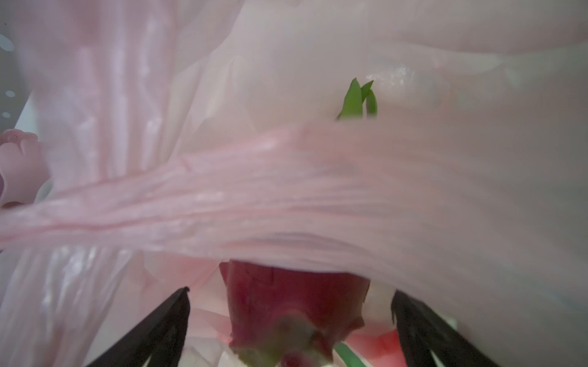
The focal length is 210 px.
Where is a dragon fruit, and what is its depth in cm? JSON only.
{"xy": [295, 312], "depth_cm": 9.1}
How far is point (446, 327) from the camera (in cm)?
6.9
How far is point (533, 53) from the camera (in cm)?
17.5
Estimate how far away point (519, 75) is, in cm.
17.4
